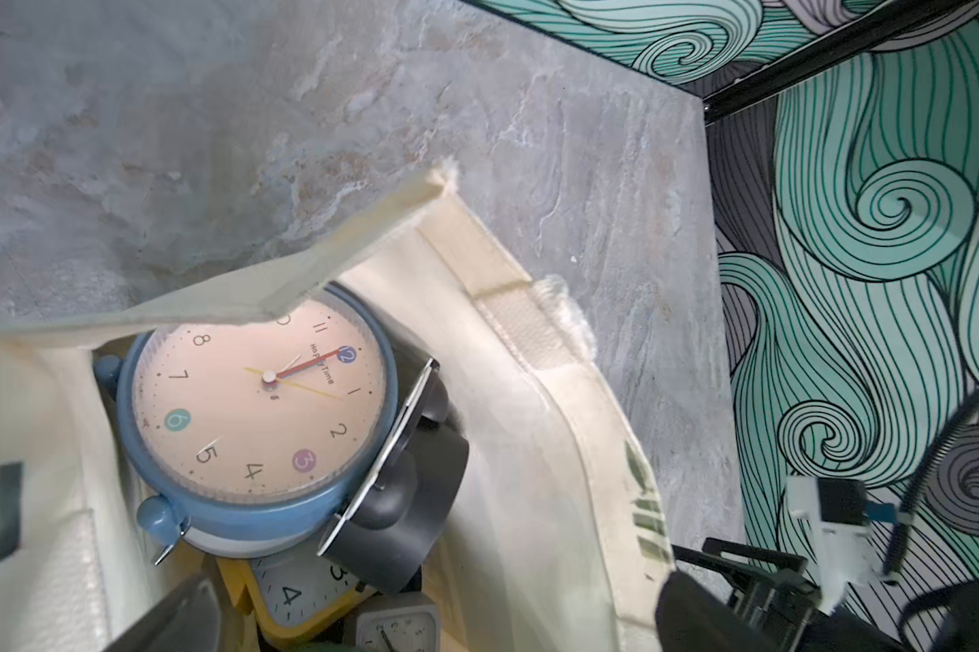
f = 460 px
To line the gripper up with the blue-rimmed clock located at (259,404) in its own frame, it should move 81 mm to the left and 35 mm down.
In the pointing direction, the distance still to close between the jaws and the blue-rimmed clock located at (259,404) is 108 mm.
